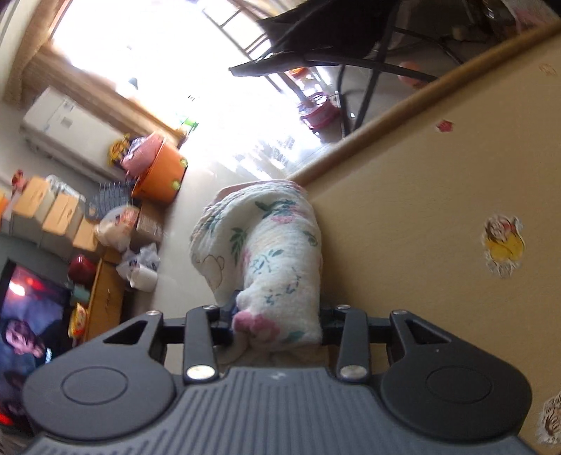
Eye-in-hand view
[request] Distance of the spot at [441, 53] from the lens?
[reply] That's 69.2 cm.
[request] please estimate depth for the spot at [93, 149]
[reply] Roughly 201.8 cm from the viewpoint.
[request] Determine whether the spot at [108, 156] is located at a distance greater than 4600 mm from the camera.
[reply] no
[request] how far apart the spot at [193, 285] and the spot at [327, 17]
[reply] Somewhere around 119.4 cm.
